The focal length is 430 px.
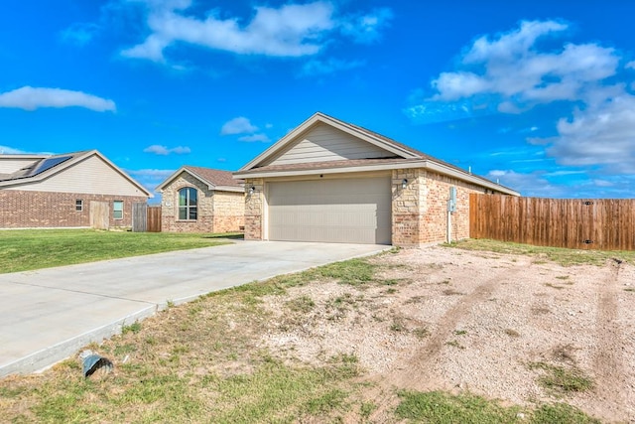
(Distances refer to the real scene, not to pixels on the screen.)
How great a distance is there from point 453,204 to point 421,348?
35.8 feet

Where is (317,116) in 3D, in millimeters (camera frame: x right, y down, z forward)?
(17, -3330, 15141)

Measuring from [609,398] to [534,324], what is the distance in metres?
1.79

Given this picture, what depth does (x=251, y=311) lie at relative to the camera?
20.0 ft

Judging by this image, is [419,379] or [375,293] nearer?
[419,379]

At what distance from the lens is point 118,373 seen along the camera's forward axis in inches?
167

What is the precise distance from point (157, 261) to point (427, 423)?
8489 mm

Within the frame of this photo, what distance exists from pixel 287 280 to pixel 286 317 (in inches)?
73.8

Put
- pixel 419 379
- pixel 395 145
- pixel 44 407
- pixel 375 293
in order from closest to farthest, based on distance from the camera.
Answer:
pixel 44 407 < pixel 419 379 < pixel 375 293 < pixel 395 145

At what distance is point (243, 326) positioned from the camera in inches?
220

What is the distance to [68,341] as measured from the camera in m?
4.45

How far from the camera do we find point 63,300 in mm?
6254

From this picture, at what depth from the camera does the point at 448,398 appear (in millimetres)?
3850

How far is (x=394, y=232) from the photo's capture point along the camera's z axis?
13.4 m

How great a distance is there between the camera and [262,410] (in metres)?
3.65

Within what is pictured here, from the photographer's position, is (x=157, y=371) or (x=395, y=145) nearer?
(x=157, y=371)

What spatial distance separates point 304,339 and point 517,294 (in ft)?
12.3

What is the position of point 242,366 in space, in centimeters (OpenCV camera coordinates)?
(-78, 161, 449)

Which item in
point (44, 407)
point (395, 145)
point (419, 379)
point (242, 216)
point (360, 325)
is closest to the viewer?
point (44, 407)

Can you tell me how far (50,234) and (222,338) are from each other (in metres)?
21.2

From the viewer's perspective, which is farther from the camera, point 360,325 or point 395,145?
point 395,145

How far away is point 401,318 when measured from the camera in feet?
19.3

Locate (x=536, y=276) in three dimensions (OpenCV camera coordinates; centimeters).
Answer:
(433, 128, 858)
